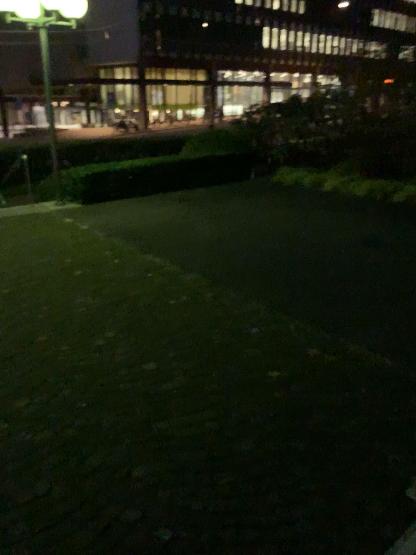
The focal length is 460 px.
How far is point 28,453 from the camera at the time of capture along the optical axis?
2.70 metres

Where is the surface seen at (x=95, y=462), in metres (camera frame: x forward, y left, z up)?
(2.62, 0.63, -1.07)

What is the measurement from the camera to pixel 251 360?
364 centimetres

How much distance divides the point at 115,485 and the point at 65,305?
8.02ft

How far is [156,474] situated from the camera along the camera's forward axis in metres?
2.53

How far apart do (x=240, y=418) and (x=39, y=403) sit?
135cm

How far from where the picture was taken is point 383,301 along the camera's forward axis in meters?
4.68

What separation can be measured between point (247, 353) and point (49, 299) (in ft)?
7.24

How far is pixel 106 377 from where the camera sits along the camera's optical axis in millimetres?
3408

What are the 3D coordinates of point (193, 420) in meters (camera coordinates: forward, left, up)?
(2.94, 0.09, -0.94)

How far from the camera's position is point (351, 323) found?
4.26 meters

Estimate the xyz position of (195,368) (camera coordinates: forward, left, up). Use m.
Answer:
(3.52, 0.09, -0.74)

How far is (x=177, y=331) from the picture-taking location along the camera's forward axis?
409cm

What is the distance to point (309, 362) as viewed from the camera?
363 centimetres

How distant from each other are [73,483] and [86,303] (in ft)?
7.66

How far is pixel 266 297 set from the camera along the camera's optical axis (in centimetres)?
484
